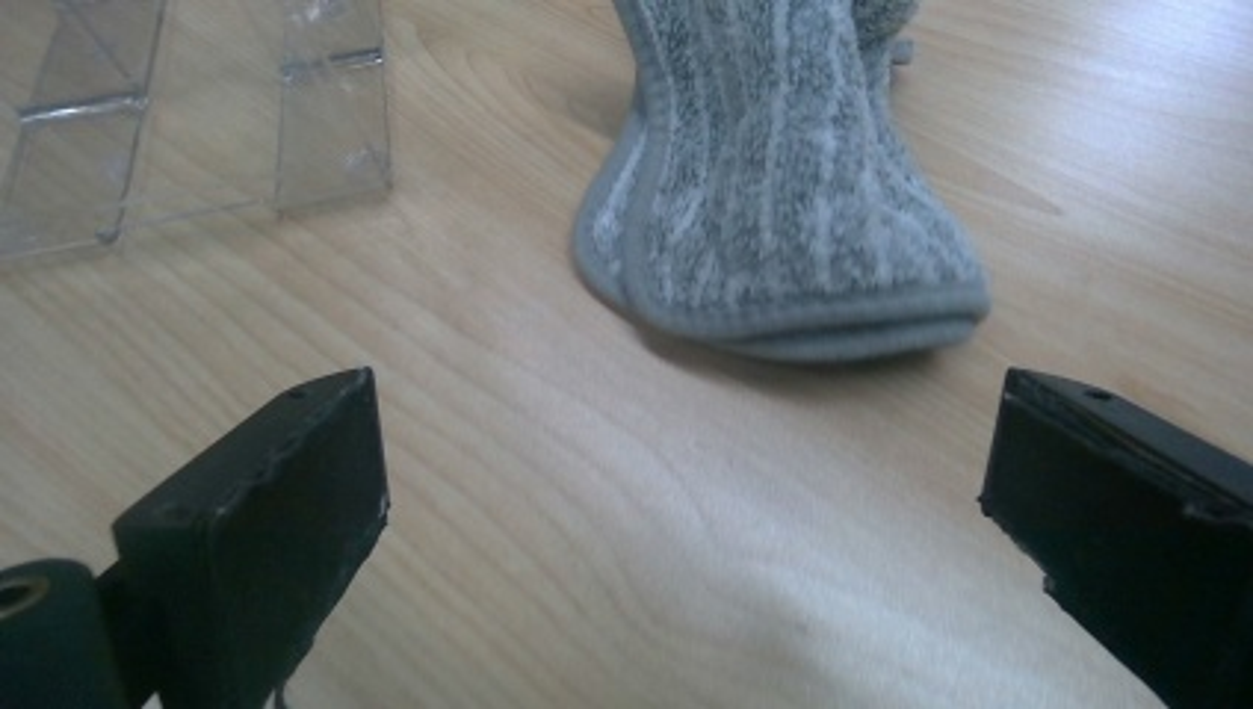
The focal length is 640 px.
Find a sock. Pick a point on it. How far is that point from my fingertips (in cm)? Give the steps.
Where the fingertips would meet: pixel (676, 391), depth ≈ 11.2 cm
Sock: pixel (784, 190), depth ≈ 17.0 cm
Forward = object depth - fingertip depth = 17.0 - 11.2 = 5.8 cm
Right of the fingertips ≈ 3.3 cm
Down from the fingertips ≈ -5.0 cm
Distance = √(forward² + right² + down²) = √(5.8² + 3.3² + (-5.0)²) = 8.3 cm
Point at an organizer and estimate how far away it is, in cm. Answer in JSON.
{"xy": [190, 119], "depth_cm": 25.4}
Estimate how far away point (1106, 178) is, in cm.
22.3
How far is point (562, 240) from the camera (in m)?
0.219
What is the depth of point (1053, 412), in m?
0.079
